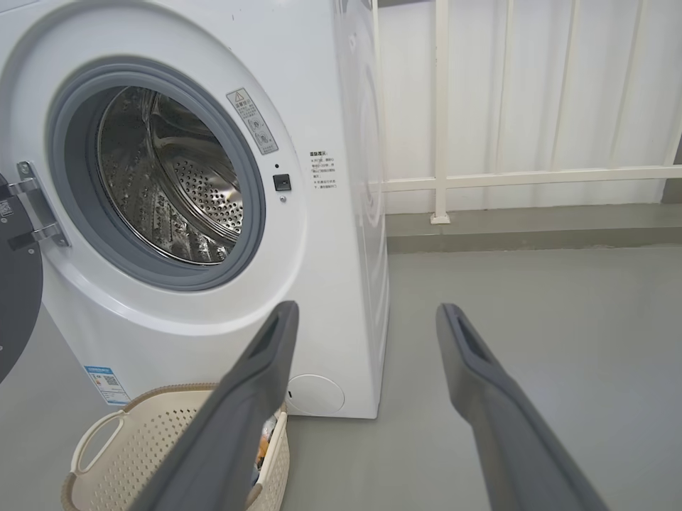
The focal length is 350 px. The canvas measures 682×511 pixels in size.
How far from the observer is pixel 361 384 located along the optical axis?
1.936ft

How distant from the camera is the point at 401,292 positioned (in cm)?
106.3

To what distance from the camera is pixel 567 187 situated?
1.262 m

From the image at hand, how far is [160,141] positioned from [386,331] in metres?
0.659

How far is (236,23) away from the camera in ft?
1.251

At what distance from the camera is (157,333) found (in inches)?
24.32

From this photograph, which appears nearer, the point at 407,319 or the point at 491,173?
the point at 407,319

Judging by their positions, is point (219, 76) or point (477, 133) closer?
point (219, 76)

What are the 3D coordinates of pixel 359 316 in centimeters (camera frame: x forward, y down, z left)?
(52.8, 9.3, -2.8)

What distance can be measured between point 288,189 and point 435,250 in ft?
2.934

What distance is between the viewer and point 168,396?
0.611 m

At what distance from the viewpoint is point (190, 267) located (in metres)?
0.600

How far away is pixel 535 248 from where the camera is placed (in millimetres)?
1200

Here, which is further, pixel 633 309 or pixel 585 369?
pixel 633 309

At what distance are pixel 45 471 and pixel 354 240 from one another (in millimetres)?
730

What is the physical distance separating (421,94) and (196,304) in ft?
3.157

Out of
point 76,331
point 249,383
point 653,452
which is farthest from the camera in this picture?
point 76,331

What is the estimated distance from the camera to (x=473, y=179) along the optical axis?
1203 mm

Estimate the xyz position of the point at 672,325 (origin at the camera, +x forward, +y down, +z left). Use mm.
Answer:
(772, 165, -781)

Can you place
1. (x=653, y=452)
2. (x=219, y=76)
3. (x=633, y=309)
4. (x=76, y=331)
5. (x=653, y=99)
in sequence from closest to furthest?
1. (x=219, y=76)
2. (x=653, y=452)
3. (x=76, y=331)
4. (x=633, y=309)
5. (x=653, y=99)

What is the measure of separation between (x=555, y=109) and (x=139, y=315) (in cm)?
129.2

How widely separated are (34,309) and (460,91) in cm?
121.9

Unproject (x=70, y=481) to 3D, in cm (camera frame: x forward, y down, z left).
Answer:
(46.7, 30.3, 36.2)
